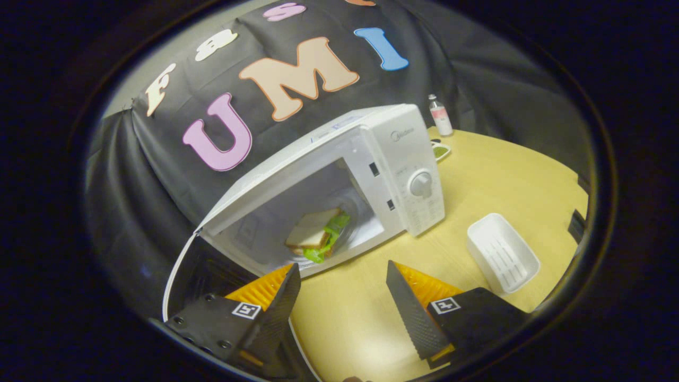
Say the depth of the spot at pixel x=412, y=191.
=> Roughly 22.4 centimeters
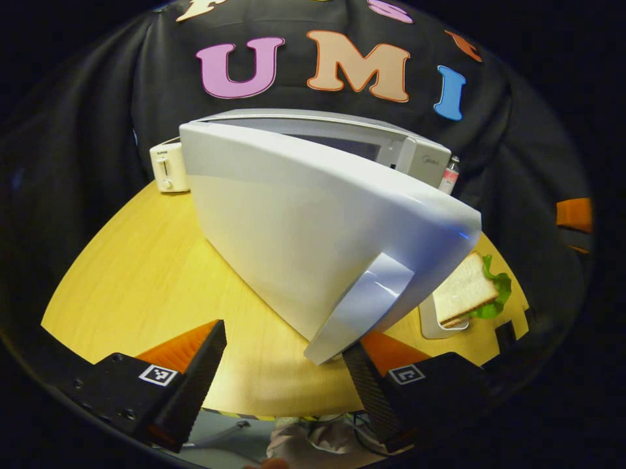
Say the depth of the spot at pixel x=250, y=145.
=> Roughly 12.5 centimeters
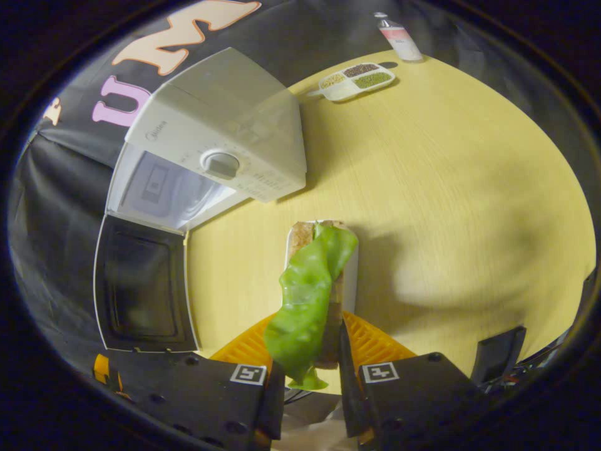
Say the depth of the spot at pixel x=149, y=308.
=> Roughly 33.1 centimeters
